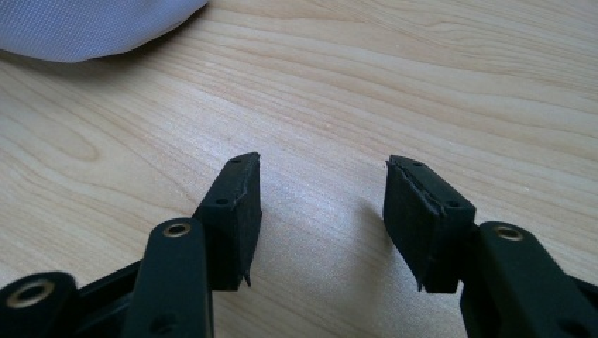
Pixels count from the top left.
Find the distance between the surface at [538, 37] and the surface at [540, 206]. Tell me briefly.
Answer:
Roughly 11.3 cm.
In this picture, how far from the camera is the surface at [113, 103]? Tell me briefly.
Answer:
Around 12.8 cm.
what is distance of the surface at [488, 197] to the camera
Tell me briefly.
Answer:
Depth: 11.7 cm.
